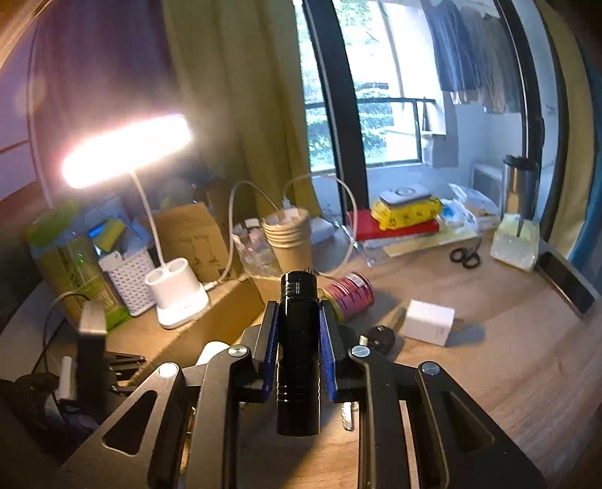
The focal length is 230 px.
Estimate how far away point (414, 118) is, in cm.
180.0
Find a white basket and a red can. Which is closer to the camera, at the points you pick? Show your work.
White basket: pixel (128, 275), depth ≈ 34.5 cm
Red can: pixel (350, 294), depth ≈ 27.4 cm
Compare the depths: 27.4 < 34.5
Answer: red can
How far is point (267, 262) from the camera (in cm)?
39.4
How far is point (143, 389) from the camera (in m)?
0.052
